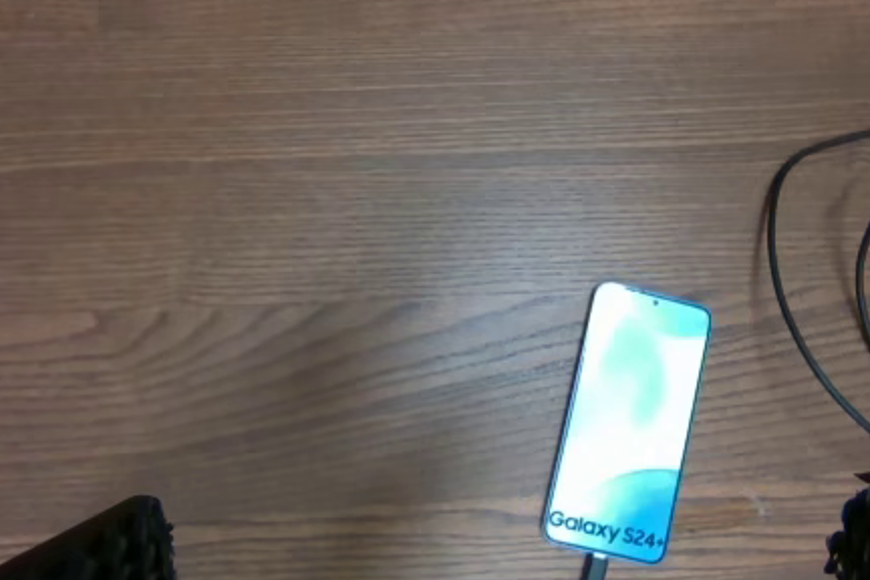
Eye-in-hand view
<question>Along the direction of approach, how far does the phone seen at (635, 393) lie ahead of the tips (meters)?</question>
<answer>0.260 metres.</answer>
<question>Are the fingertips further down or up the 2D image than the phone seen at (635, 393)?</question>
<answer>Down.</answer>
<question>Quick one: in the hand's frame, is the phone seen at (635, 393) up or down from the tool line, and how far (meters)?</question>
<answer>Down by 0.151 metres.</answer>
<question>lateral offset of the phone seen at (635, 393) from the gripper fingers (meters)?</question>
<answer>Right by 0.089 metres.</answer>
